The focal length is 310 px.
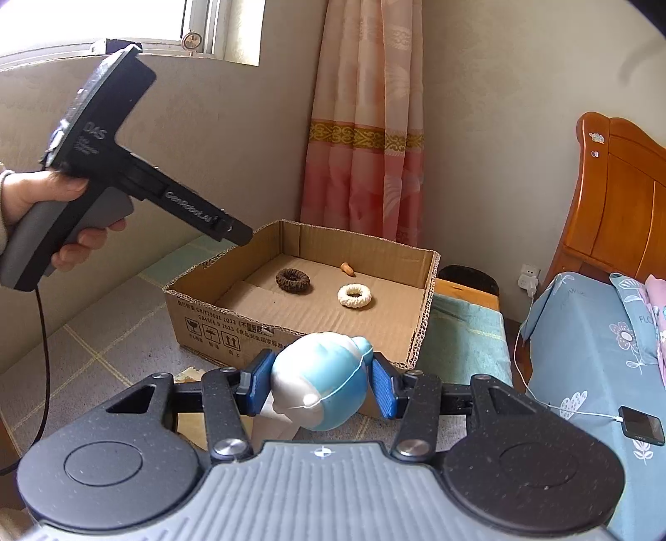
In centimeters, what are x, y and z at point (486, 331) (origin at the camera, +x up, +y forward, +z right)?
(-6.4, 38.6, 22.8)

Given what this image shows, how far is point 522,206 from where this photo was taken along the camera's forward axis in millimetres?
1004

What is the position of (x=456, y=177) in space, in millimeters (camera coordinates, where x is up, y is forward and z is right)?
(420, 1074, 519)

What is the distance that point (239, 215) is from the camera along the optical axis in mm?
696

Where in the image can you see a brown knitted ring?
[292,281]

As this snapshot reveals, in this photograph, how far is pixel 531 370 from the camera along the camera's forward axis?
0.832 metres

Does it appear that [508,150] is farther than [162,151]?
Yes

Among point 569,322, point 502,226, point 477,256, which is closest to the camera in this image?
point 569,322

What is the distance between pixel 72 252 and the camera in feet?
0.526

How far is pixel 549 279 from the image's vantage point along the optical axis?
3.128 feet

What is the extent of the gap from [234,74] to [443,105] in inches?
32.45

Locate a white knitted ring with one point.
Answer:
(354, 295)

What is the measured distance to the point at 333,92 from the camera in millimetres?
762

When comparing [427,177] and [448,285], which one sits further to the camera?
[427,177]

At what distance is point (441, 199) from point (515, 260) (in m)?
0.409

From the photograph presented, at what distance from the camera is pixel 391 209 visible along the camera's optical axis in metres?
0.890

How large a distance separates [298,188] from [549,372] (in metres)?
0.944

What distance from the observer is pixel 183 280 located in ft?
1.025

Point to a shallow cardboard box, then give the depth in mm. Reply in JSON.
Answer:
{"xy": [233, 328], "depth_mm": 270}

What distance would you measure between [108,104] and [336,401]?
189mm
